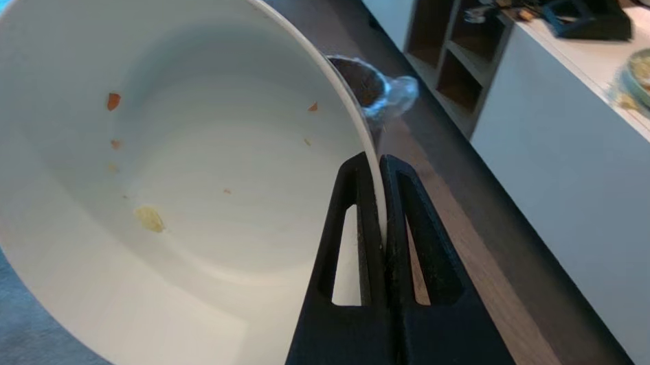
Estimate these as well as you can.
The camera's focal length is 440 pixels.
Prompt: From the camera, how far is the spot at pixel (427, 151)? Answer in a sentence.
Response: The spot at pixel (427, 151) appears at a camera distance of 113.9 centimetres.

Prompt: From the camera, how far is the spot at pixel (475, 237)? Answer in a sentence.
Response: The spot at pixel (475, 237) appears at a camera distance of 96.4 centimetres.

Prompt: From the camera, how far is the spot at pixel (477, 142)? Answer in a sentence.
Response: The spot at pixel (477, 142) appears at a camera distance of 98.1 centimetres.

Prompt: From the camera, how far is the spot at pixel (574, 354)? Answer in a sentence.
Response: The spot at pixel (574, 354) appears at a camera distance of 79.5 centimetres.

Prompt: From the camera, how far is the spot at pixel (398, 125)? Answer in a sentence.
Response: The spot at pixel (398, 125) appears at a camera distance of 120.6 centimetres.

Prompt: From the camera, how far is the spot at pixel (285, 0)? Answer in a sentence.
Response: The spot at pixel (285, 0) appears at a camera distance of 169.8 centimetres.

